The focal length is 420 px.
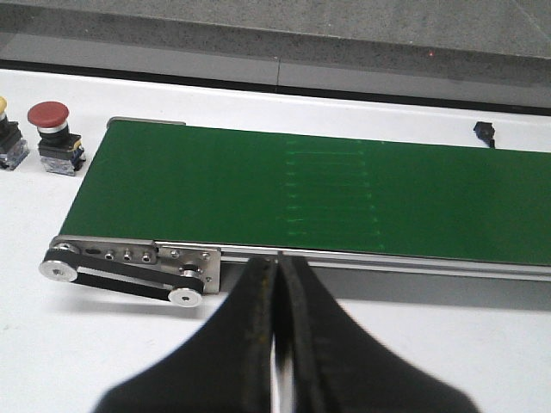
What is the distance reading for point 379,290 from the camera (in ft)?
1.340

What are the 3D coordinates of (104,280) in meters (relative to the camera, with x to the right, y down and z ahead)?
(-0.139, 0.076, 0.344)

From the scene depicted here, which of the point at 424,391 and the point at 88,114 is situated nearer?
the point at 424,391

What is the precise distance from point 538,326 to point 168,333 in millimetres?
337

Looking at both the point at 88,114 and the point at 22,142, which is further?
the point at 88,114

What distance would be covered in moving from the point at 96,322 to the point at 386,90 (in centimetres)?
47.9

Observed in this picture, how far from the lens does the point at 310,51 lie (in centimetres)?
57.0

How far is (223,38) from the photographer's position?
0.561 meters

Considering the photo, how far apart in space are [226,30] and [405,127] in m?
0.275

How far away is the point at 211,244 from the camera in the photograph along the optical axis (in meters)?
0.341

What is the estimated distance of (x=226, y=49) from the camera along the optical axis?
1.885ft

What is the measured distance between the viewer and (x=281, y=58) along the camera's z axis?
0.581 meters

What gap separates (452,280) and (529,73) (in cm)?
34.0

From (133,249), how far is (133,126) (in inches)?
5.87

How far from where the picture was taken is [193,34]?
55.9 cm

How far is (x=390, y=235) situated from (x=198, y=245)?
163mm

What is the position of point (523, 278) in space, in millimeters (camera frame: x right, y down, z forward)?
(212, 78, 366)

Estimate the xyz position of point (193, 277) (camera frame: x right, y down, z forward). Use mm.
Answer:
(-68, 74, 348)

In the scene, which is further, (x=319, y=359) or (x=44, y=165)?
(x=44, y=165)

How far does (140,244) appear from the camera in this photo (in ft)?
1.093

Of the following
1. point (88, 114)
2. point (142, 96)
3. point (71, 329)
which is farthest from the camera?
point (142, 96)

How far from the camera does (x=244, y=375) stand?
6.3 centimetres

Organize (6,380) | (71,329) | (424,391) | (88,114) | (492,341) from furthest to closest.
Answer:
(88,114)
(492,341)
(71,329)
(6,380)
(424,391)
